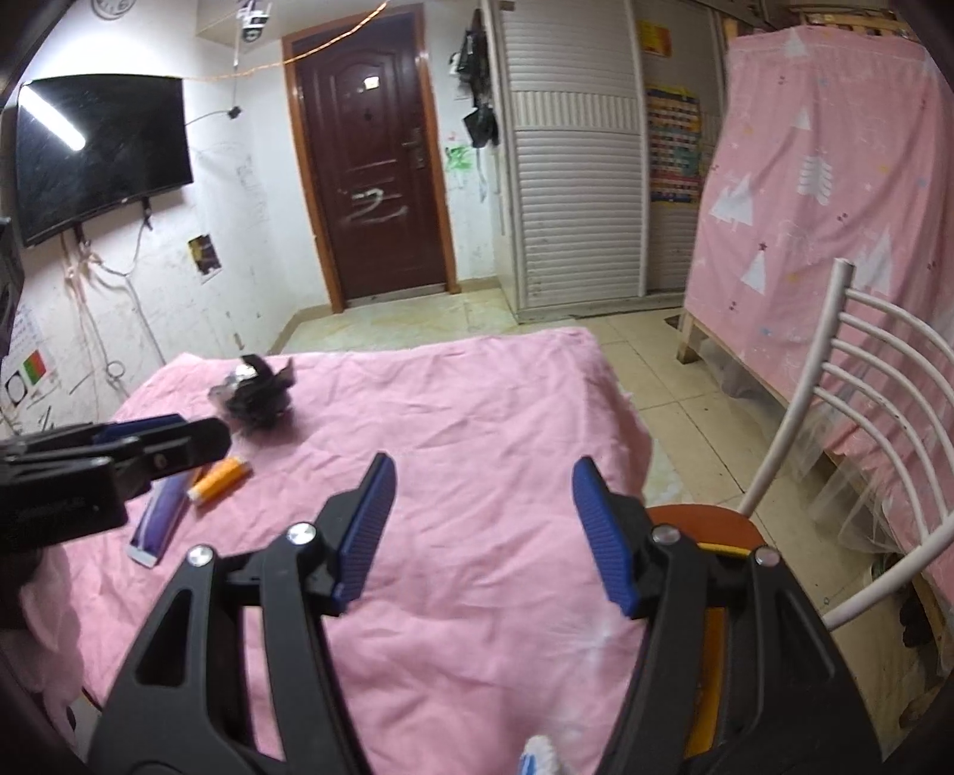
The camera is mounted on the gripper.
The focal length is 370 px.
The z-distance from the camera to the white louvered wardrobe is one hundred fifty-five centimetres.
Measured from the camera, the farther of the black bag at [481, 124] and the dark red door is the dark red door.
